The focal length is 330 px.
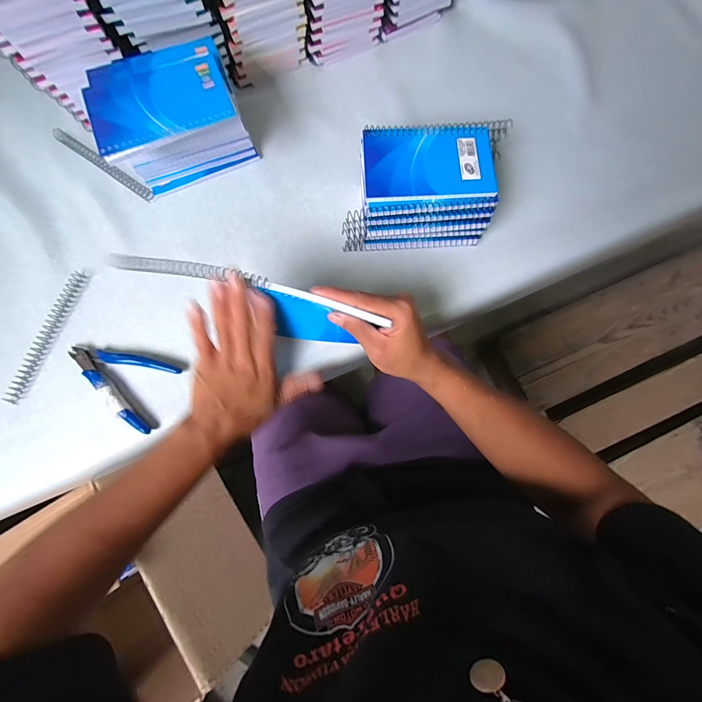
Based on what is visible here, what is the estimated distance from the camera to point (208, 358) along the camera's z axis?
11.87 inches

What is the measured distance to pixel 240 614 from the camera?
17.57 inches

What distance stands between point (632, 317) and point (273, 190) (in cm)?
113.0

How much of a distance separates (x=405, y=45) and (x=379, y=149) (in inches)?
8.76

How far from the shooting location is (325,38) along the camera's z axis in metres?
0.41

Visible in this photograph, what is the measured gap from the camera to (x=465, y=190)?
333 mm

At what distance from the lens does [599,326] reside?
1.02 metres

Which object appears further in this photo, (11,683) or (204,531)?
(204,531)

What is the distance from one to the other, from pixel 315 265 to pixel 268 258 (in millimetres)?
54

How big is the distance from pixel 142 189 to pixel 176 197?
1.50 inches

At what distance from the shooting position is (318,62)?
43.0cm

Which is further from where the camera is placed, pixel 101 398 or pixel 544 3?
pixel 544 3

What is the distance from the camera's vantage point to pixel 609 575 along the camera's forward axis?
20.7 cm

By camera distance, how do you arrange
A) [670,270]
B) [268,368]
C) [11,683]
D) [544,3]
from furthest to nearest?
[670,270] → [544,3] → [268,368] → [11,683]

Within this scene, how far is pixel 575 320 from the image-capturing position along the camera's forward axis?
1037 mm

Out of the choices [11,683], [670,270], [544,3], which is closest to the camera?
[11,683]

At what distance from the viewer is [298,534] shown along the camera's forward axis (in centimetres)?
40.2

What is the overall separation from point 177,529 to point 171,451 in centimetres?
26.8

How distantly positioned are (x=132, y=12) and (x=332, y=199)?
0.26 m

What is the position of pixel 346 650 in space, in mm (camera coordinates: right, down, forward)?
(-3, 170, 189)

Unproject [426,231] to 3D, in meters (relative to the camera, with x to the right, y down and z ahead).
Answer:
(0.081, -0.128, 0.355)

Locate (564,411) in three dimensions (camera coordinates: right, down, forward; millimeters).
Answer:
(647, 184, 1013)

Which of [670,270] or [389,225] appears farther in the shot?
[670,270]
